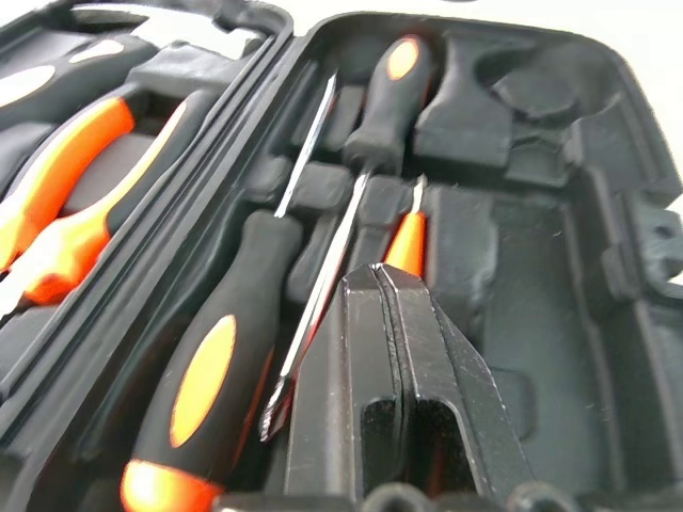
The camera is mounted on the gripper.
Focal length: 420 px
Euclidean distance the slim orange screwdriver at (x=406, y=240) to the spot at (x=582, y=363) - 58 mm
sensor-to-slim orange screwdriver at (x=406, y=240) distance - 121 mm
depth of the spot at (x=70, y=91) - 171 mm
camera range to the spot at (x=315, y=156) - 158 mm
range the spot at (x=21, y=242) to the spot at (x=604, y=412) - 168 mm
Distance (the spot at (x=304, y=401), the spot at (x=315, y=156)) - 116 mm
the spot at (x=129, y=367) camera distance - 99 mm
